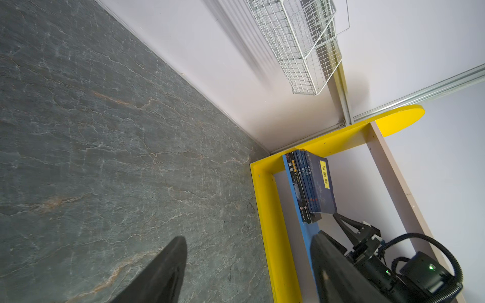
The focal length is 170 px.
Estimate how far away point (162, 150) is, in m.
0.354
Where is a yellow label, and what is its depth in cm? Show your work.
Position in the image: (322, 162)
Opposite edges: (322, 161), (327, 188)
Size in the image = √((327 - 322)² + (188 - 161)²) = 27 px
Physical size ≈ 9.0 cm
Distance = focal length × physical size / size in the image = 170 × 9.0 / 27 = 56.7 cm
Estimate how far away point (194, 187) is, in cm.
39.2
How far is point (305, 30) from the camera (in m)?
0.448
